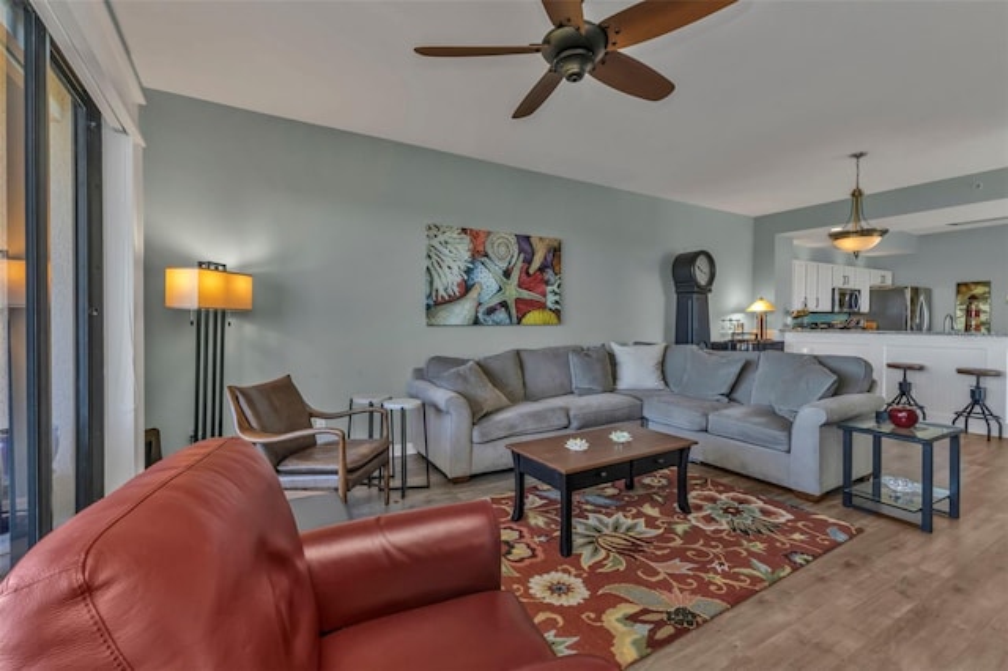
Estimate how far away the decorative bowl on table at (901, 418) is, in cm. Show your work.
Endpoints: (887, 417), (919, 417)
True size ≈ 18.2 cm
Size in pixels = 919 − 887 = 32 px
Focal length ≈ 480 px
Distance from the camera = focal length × true size / size in pixels = 480 × 18.2 / 32 = 273.0 cm
